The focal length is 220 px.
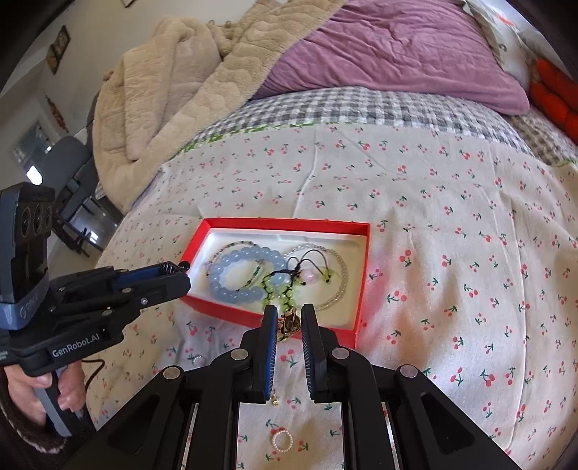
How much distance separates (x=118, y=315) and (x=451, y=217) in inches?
12.01

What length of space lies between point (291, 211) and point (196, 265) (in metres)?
0.129

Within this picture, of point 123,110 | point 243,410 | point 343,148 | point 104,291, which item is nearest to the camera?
point 104,291

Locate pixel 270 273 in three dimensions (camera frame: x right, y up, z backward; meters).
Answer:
(-0.017, -0.016, -0.193)

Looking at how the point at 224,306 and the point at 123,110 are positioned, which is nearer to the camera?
the point at 224,306

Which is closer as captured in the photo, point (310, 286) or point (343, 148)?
point (310, 286)

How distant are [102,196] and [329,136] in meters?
1.145

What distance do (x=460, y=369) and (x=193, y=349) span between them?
259mm

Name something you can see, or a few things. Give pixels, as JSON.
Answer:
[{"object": "small gold trinket", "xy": [290, 323]}]

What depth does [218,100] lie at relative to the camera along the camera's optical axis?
47.7cm

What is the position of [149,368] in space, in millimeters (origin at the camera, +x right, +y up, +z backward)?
(-170, -138, -205)

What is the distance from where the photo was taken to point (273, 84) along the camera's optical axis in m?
0.467

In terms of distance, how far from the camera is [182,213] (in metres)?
0.343

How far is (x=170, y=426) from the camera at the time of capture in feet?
0.131

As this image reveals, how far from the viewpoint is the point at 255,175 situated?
33.6cm

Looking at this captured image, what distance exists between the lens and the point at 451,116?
0.256 metres

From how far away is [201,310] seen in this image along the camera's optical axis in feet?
0.727

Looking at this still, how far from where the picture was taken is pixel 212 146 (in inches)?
15.63
